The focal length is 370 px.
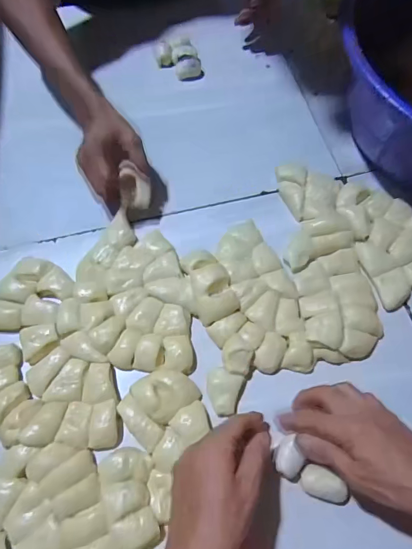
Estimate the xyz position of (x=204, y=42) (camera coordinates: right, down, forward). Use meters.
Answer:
(-0.003, -0.404, 0.648)

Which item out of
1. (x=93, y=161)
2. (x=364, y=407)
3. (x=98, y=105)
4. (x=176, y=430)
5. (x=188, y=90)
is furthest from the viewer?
(x=188, y=90)

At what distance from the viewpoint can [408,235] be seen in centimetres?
47.3

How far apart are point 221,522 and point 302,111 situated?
55.9 centimetres

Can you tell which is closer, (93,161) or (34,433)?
(34,433)

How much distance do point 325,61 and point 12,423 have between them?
67.6cm

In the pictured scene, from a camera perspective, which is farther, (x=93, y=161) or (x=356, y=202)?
(x=356, y=202)

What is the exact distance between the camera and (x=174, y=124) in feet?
1.955

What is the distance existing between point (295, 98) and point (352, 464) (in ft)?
1.725

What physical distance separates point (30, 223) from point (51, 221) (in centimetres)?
4.7

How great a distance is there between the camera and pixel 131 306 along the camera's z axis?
0.442 m

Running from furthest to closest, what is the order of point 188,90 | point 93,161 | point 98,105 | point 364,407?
point 188,90 > point 98,105 > point 93,161 > point 364,407

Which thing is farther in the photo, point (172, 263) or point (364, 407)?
point (172, 263)

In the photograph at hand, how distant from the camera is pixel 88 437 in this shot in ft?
1.245

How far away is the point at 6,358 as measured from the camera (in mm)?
416

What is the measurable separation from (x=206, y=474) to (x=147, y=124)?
50.1 cm

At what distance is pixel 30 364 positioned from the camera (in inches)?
16.56

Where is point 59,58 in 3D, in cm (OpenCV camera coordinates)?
(-18.9, -28.0, 48.2)

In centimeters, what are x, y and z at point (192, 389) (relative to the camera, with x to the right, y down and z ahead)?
(-1.5, 12.6, 40.7)

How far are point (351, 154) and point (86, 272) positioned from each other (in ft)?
1.341

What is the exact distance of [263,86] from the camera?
0.614m

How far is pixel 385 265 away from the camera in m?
0.464

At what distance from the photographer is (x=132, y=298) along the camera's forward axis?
44.7 centimetres
